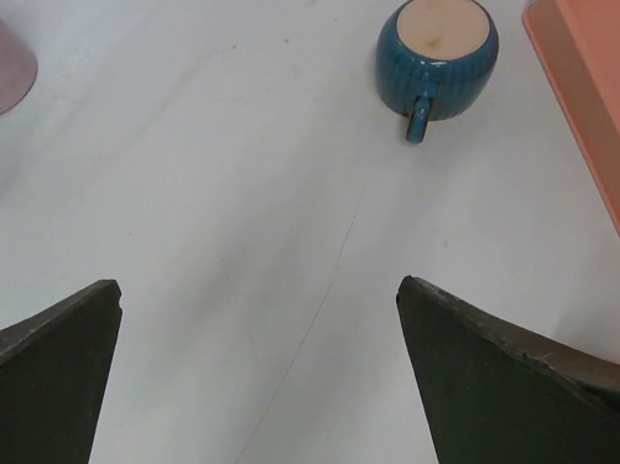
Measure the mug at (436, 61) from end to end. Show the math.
True size ~ 8.6 cm
Opposite edges: (399, 8), (468, 105)
Apparent size = sqrt((468 - 399)**2 + (105 - 8)**2) = 119 px
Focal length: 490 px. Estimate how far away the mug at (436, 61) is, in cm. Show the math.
Distance from the camera = focal length * true size / apparent size = 490 * 8.6 / 119 = 35.4 cm
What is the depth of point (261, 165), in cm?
38.0
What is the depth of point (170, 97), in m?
0.417
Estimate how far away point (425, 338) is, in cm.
12.9
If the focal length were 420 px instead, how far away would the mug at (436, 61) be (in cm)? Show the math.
Distance from the camera = focal length * true size / apparent size = 420 * 8.6 / 119 = 30.4 cm
